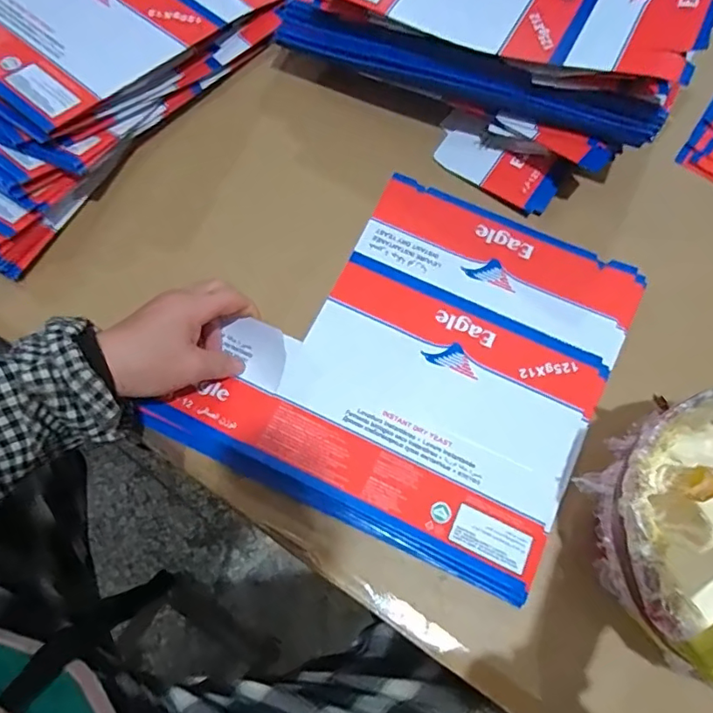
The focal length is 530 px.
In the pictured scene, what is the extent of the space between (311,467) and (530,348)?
0.21 metres

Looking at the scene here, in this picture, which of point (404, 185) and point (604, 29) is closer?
point (604, 29)

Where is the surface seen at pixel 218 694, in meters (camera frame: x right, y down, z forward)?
(-0.117, 0.284, 0.446)

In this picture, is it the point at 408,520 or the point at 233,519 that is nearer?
the point at 408,520

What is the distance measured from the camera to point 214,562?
3.614ft

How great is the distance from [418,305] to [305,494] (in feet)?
0.61

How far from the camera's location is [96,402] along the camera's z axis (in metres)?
0.34

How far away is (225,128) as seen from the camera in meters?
0.51

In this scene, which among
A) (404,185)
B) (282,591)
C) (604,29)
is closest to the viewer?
(604,29)

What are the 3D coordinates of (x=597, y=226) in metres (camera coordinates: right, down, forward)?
(0.222, -0.120, 0.488)

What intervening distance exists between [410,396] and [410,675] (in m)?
0.23

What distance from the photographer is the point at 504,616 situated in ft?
1.29

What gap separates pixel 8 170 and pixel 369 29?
33.7cm

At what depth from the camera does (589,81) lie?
415 millimetres

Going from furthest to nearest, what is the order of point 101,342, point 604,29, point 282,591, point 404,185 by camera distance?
point 282,591 → point 404,185 → point 604,29 → point 101,342

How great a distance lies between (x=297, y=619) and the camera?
106.7 cm

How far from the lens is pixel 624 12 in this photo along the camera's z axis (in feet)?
1.37

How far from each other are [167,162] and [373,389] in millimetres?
286

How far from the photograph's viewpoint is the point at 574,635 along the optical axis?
0.39 m

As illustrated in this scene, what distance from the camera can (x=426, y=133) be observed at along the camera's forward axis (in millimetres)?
512

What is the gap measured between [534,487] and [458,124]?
13.56 inches

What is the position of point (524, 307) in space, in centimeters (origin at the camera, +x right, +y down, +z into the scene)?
(14.7, -4.3, 46.2)

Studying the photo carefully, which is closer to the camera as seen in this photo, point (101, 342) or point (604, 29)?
point (101, 342)
